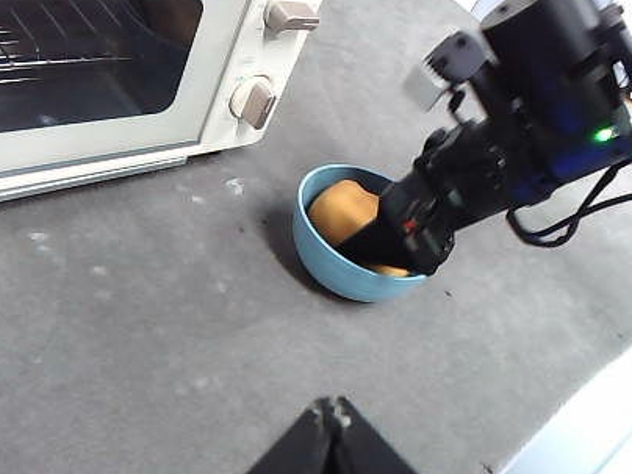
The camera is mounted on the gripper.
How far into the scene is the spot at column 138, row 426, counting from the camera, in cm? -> 39.7 centimetres
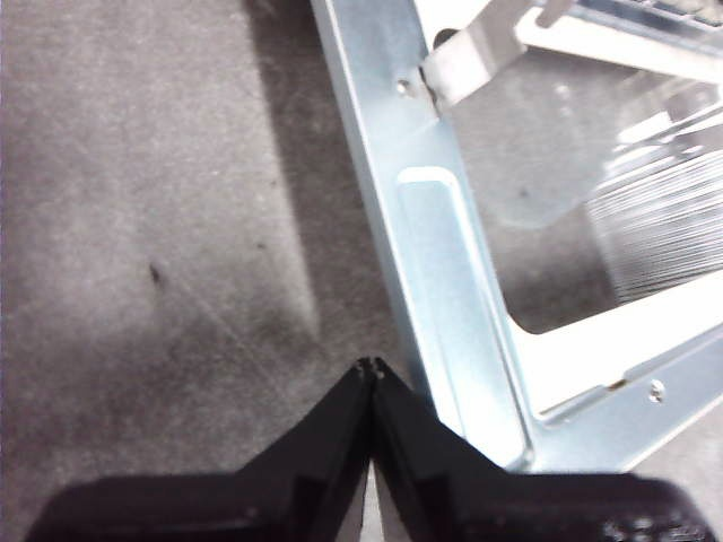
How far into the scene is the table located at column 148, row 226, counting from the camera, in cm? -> 13.0 centimetres
